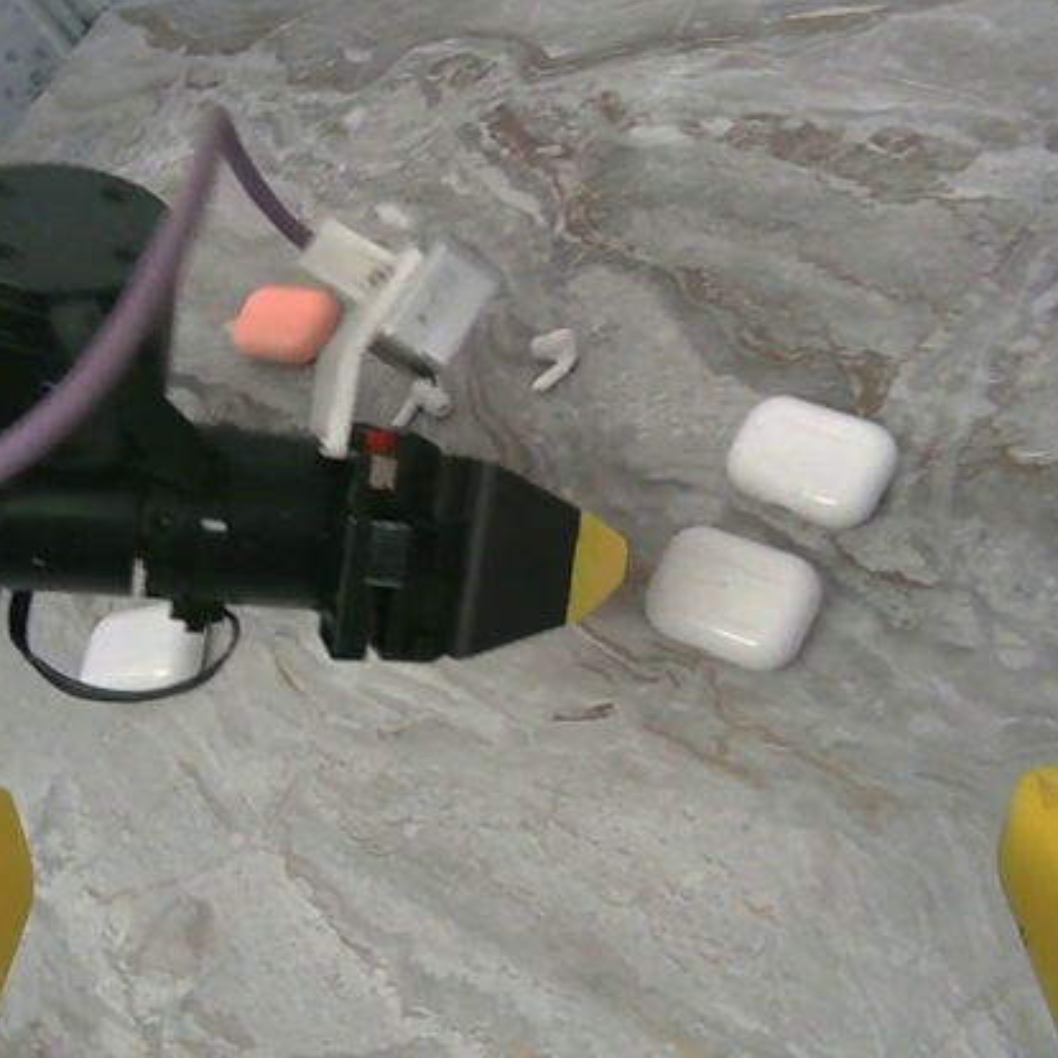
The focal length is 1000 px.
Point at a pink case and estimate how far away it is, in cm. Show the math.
Position in the image: (276, 322)
Edge pixels: (278, 363), (287, 287)
Size in the image = √((287 - 278)² + (363 - 287)²) = 77 px
Physical size ≈ 4.3 cm
Distance = focal length × physical size / size in the image = 1000 × 4.3 / 77 = 55.8 cm
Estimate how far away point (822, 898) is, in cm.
31.1
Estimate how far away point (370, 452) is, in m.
0.29
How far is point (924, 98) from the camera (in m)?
0.47
